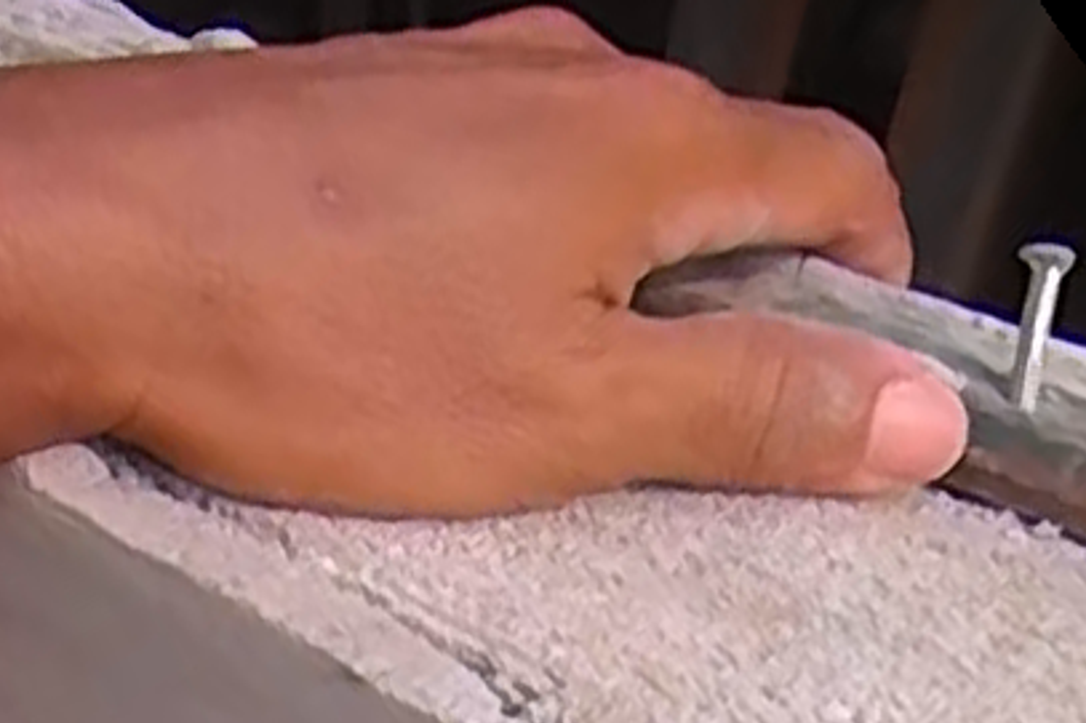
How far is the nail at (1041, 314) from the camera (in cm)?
21.5
